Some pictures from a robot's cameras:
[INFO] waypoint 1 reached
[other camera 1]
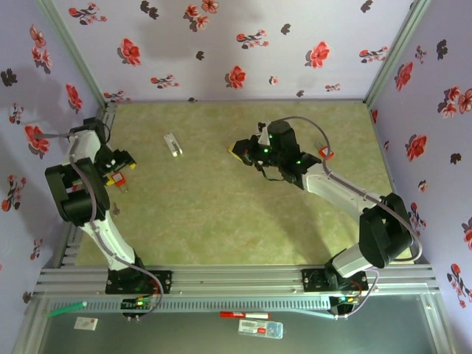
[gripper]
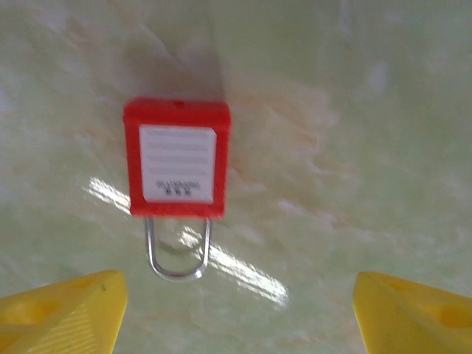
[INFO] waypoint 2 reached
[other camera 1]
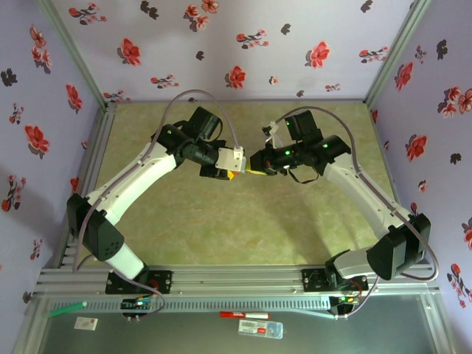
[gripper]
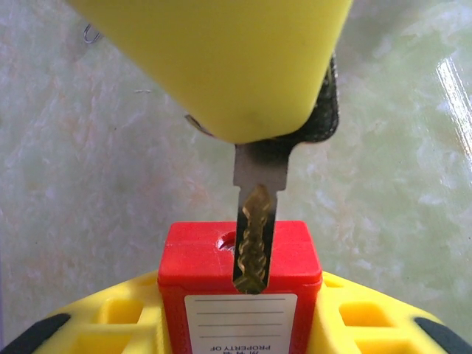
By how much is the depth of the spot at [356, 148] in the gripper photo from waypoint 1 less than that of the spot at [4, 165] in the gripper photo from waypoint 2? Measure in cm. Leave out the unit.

33.5

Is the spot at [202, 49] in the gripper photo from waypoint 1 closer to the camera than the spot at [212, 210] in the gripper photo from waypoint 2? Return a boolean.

true

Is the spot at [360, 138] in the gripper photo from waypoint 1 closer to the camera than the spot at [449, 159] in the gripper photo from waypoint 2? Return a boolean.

true

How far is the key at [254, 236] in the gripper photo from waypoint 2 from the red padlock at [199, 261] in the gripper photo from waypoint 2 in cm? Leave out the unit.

2.1

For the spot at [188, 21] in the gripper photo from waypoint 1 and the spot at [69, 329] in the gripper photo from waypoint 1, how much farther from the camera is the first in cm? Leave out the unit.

4.3

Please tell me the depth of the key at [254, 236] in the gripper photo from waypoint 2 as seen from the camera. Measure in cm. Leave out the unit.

5.5

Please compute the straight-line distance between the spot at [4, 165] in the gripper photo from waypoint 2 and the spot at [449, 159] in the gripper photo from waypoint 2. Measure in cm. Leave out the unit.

61.5

